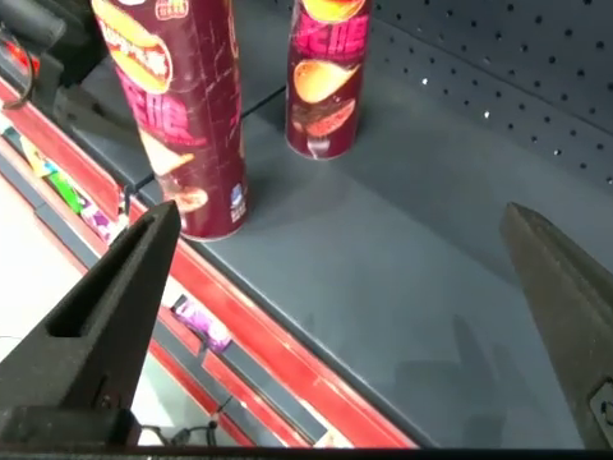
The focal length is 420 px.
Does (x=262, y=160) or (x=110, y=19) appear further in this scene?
(x=262, y=160)

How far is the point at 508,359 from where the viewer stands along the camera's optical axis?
0.290 metres

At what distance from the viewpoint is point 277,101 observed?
43.0 cm

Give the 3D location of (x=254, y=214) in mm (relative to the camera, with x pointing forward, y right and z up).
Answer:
(348, -43, 13)

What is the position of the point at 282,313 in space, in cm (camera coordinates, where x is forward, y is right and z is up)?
(29.9, -1.7, -6.0)

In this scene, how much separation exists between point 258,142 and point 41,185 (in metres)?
0.682

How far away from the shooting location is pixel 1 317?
3.898 feet

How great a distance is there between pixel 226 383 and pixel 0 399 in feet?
2.196

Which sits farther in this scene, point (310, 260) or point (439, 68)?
point (439, 68)

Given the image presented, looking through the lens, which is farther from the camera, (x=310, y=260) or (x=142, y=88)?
(x=310, y=260)

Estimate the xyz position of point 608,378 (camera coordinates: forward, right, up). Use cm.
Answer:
(7.9, 5.7, -2.8)

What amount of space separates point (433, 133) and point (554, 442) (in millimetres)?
276

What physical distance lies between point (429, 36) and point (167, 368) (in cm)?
100.6

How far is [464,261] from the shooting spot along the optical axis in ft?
1.093

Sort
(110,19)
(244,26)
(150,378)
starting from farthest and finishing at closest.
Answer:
(150,378), (244,26), (110,19)

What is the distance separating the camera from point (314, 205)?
357 mm

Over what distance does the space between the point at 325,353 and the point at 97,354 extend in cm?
22.5

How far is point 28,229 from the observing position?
4.325ft

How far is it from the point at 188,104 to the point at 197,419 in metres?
1.026

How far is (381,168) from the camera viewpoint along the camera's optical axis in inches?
15.14

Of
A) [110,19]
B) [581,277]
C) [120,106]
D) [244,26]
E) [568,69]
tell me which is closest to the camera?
[581,277]

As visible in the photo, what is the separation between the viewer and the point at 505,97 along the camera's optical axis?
396 millimetres

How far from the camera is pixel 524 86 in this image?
378 mm
